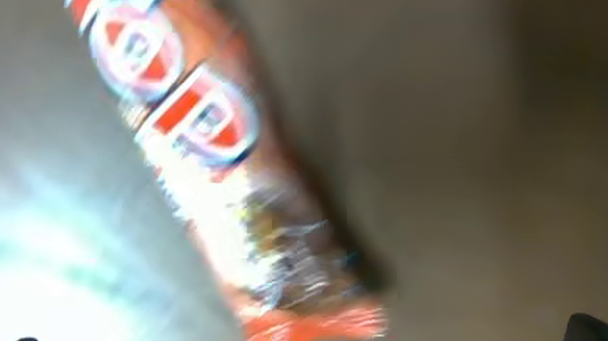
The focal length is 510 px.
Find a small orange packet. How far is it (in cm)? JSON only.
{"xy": [166, 43], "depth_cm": 16.8}
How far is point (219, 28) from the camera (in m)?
0.175
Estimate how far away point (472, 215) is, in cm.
19.8
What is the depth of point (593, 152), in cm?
19.8
